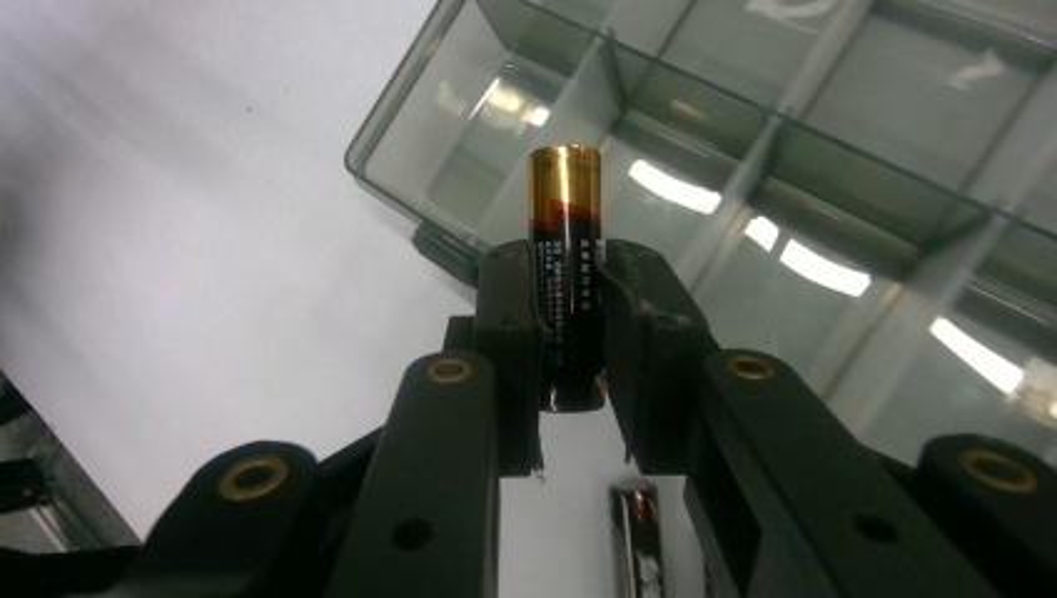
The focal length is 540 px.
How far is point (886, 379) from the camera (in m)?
0.135
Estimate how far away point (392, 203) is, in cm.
15.4
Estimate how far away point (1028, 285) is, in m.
0.128
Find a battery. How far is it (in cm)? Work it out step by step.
Pixel: (562, 165)
Opposite edges: (563, 145), (568, 409)
Span in pixels = sqrt((568 - 563)^2 + (409 - 145)^2) = 264 px
True span ≈ 4.6 cm
Distance = focal length * true span / span in pixels = 540 * 4.6 / 264 = 9.4 cm
